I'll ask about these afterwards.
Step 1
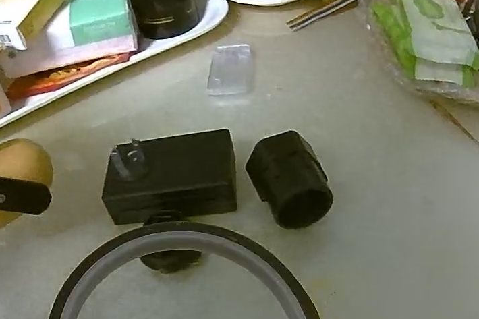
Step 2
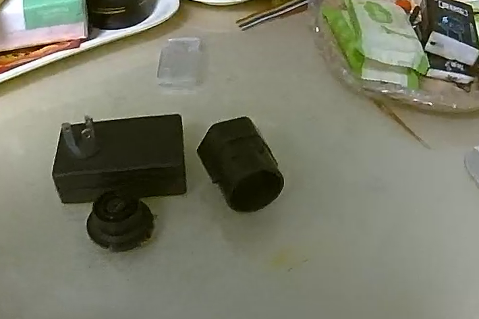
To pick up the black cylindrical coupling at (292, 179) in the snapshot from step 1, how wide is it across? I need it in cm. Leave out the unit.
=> 4
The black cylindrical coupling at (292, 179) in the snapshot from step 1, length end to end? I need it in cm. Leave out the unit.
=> 6
